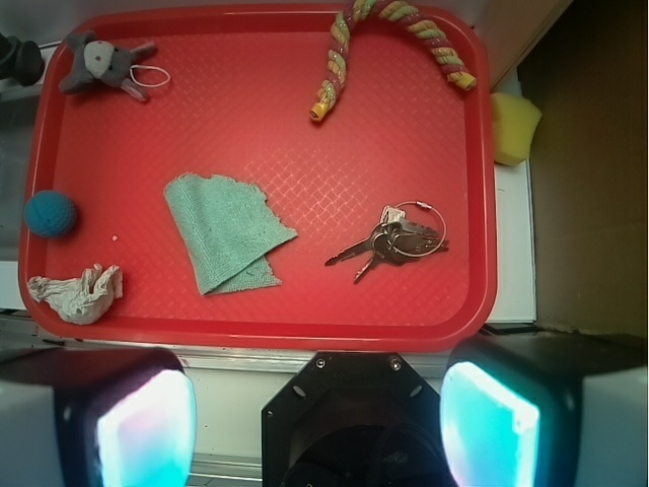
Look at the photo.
How far is the red tray near column 259, row 334 from me, looking through this camera?
A) 28.4 centimeters B) 91.7 centimeters C) 51.1 centimeters
A
How far away from the viewer does pixel column 316, row 255 sit?
A) 51.8 centimeters B) 90.8 centimeters C) 29.6 centimeters
C
I'd like the distance from the camera to pixel column 71, row 40.
A) 84.3 centimeters B) 49.5 centimeters C) 17.0 centimeters D) 29.0 centimeters
D
From where this photo was taken, how far away is pixel column 610, row 81?
A) 173.4 centimeters B) 83.5 centimeters C) 19.3 centimeters D) 40.2 centimeters
C
Pixel column 118, row 197 is how far from the camera?
A) 30.5 centimeters B) 19.8 centimeters
A
Guess how far pixel column 496, row 87 is from the lens.
A) 55.3 centimeters B) 29.2 centimeters C) 104.6 centimeters D) 197.9 centimeters
B
